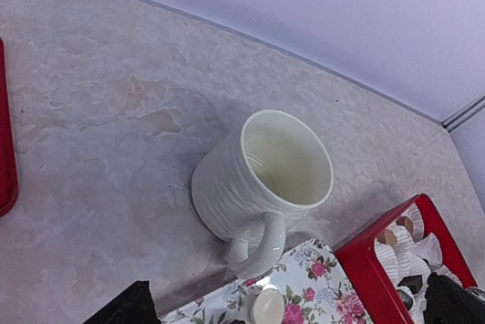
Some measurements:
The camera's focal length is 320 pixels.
Operator: Going by the picture, should the floral tray at (325,307) be shifted right or left to make it less off-centre?
Robot: left
Operator: Would the red tray at (373,286) have to move leftward in the picture to reach its centre?
Robot: yes
